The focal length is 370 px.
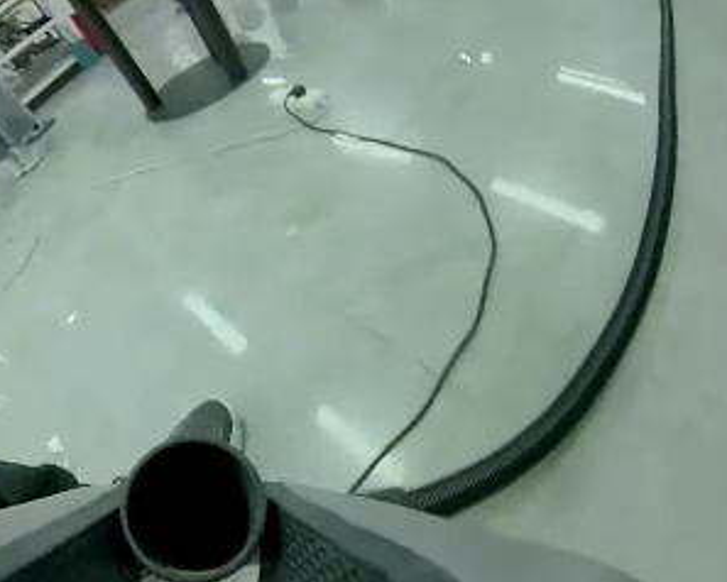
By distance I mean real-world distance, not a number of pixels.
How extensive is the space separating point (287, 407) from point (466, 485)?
10.72 inches

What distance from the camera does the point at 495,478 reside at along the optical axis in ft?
1.252

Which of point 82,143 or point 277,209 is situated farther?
point 82,143

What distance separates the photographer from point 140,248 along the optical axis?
2.662 ft

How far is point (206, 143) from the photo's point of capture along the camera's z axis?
103.2 cm

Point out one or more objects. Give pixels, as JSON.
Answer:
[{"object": "thin black cable", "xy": [488, 272]}, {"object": "black vacuum hose", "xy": [625, 299]}]

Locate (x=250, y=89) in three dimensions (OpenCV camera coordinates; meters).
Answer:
(-0.340, -0.710, 1.178)

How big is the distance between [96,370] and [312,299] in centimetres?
47.6

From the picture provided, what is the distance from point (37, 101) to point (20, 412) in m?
3.864

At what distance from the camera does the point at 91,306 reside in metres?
0.726

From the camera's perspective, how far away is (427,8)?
1.254 m

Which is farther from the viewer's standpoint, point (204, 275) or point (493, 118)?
point (493, 118)

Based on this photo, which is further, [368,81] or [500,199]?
[368,81]

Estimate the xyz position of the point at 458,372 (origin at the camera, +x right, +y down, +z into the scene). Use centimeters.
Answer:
(13.2, 10.8, 53.1)

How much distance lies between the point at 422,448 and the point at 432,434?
23 mm

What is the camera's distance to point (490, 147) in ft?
2.532

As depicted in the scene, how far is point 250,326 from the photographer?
0.625 meters

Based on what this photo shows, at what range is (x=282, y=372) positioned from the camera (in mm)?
566
